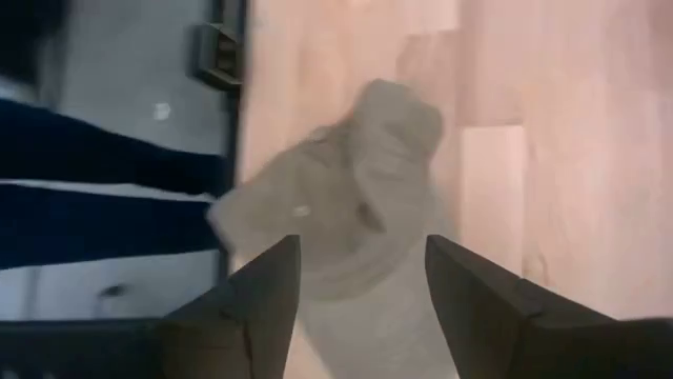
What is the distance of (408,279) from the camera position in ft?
0.709

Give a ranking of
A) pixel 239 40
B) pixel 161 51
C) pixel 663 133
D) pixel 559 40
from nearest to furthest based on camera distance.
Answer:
pixel 663 133, pixel 559 40, pixel 239 40, pixel 161 51

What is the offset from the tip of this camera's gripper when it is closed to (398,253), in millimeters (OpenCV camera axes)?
(29, 20, 104)

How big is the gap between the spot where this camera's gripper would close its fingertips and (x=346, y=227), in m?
0.121

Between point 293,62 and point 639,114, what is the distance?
262 millimetres

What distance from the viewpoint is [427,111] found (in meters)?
0.242

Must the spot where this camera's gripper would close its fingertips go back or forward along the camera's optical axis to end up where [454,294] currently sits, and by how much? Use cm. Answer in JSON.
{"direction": "back", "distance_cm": 2.3}

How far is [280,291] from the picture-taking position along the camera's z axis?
77 millimetres

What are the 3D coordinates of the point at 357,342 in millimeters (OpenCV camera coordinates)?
(14, 97, 220)

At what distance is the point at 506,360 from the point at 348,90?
0.838 ft

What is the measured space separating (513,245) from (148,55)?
1.658 meters

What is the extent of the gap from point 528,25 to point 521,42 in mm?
13

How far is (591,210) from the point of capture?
221mm

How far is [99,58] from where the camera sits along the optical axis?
1572 mm

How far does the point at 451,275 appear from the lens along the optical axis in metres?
0.088

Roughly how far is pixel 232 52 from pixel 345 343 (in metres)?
0.264

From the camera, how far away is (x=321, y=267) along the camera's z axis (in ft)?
0.735

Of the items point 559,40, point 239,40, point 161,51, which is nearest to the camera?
point 559,40

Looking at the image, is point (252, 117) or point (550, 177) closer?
point (550, 177)

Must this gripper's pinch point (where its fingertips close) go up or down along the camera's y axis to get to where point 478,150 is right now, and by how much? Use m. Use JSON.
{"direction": "up", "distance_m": 0.049}

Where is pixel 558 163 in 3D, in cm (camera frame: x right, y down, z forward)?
(15.2, -1.9, 23.0)

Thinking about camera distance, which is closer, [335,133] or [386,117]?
[386,117]

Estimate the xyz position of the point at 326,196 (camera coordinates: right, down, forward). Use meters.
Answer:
(-0.006, 0.003, 0.257)

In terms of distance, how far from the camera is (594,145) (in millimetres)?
223

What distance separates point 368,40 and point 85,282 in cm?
157.6

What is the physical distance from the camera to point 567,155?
0.229m

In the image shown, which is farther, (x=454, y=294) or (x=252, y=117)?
(x=252, y=117)
